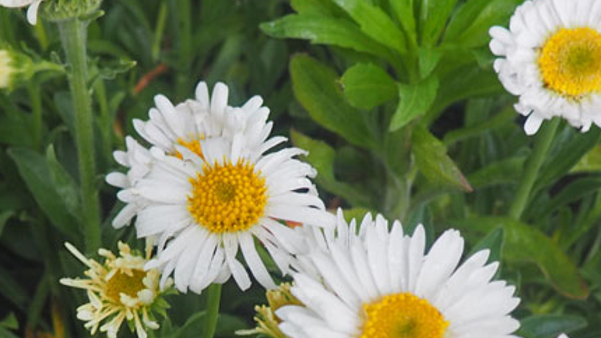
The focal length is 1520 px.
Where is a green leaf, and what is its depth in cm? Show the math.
Pixel: (534, 252)
Edges: (473, 217), (587, 289)
Size in pixels = √((587 - 473)² + (289 - 217)²) = 135 px
True size ≈ 2.8 cm
Depth = focal length × true size / size in pixels = 1520 × 2.8 / 135 = 31.5 cm
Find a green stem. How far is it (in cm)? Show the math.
Pixel: (83, 122)
Edges: (71, 18), (94, 250)
Size in pixels = √((94 - 71)² + (250 - 18)²) = 233 px
True size ≈ 4.4 cm
Depth = focal length × true size / size in pixels = 1520 × 4.4 / 233 = 28.7 cm
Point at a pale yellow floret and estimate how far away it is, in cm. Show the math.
Pixel: (118, 292)
Edges: (67, 243), (147, 330)
Size in pixels = √((147 - 67)² + (330 - 243)²) = 118 px
True size ≈ 2.0 cm
Depth = focal length × true size / size in pixels = 1520 × 2.0 / 118 = 25.8 cm
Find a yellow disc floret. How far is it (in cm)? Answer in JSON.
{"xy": [403, 335], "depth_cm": 22.9}
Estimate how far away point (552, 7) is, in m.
0.277
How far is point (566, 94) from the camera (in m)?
0.274
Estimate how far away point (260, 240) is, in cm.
25.4
